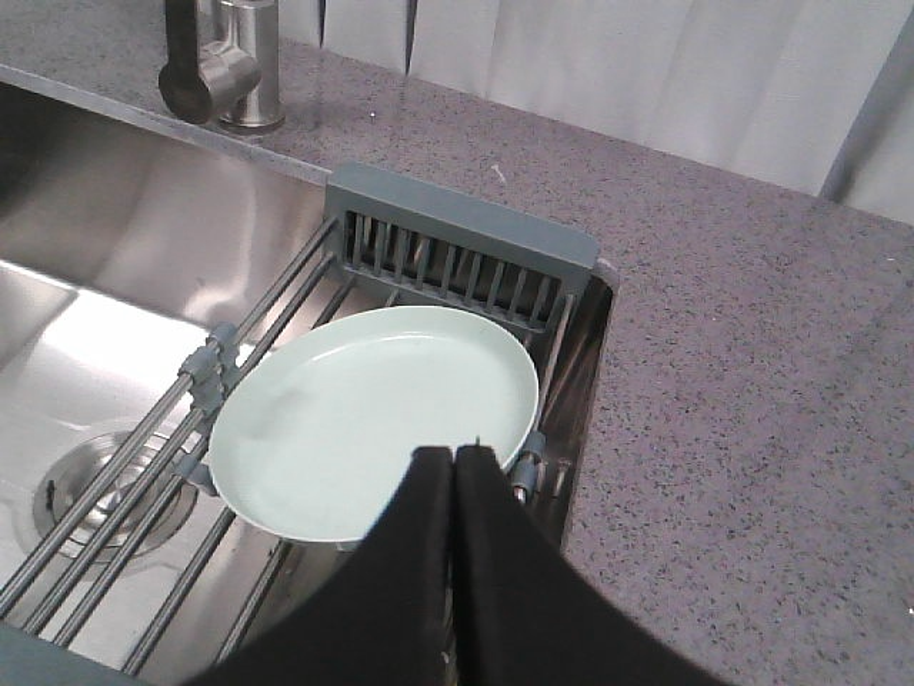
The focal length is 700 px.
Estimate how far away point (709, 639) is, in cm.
29.5
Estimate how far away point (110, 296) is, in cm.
65.4
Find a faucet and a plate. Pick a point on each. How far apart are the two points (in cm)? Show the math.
Faucet: at (226, 79), depth ≈ 46.6 cm
Plate: at (316, 436), depth ≈ 41.0 cm
Difference across the image ≈ 23.6 cm
Depth difference = 46.6 − 41.0 = 5.6 cm
Total distance = √(difference across the image² + depth difference²) = √(23.6² + 5.6²) = 24.3 cm
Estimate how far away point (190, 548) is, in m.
0.512
